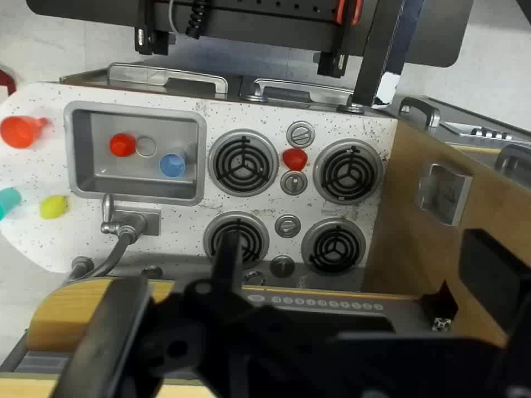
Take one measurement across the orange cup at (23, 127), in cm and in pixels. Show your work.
Physical size ≈ 5.4 cm
Opposite edges: (23, 116), (23, 148)
Size in the image = 148 - 116 = 32 px
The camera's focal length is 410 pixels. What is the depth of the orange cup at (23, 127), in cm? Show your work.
Depth = focal length · physical size / size in the image = 410 · 5.4 / 32 = 69.2 cm
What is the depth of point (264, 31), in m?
0.652
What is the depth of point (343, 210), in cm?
80.2
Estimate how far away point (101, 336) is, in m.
0.092
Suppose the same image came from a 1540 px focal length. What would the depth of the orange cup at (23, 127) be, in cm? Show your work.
Depth = focal length · physical size / size in the image = 1540 · 5.4 / 32 = 259.9 cm
